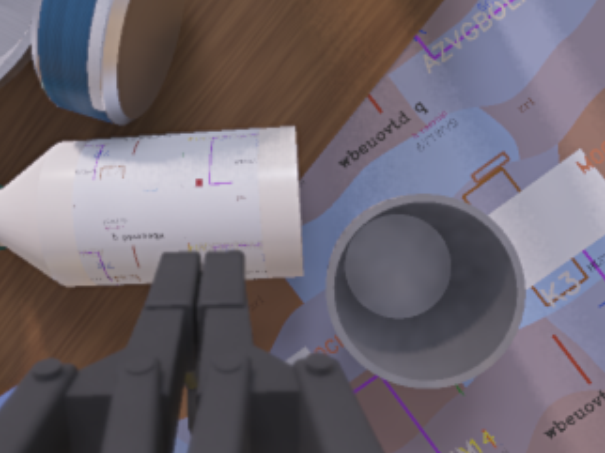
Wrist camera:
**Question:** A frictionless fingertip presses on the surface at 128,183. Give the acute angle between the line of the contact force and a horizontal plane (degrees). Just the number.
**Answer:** 68

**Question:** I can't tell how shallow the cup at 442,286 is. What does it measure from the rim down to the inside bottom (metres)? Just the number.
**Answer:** 0.062

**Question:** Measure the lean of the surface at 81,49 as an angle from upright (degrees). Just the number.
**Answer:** 62

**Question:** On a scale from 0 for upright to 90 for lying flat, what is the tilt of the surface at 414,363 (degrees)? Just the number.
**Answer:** 5

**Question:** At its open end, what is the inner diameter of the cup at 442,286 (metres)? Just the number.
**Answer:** 0.067

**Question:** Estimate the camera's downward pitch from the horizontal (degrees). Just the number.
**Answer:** 85

